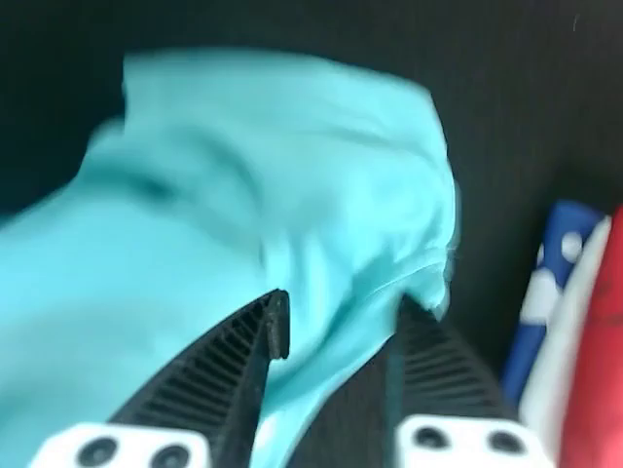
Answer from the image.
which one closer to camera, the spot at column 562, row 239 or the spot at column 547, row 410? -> the spot at column 547, row 410
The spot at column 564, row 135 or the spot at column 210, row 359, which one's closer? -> the spot at column 210, row 359
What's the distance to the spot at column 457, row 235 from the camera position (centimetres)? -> around 21.3cm
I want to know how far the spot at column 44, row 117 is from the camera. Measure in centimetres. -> around 19.7cm
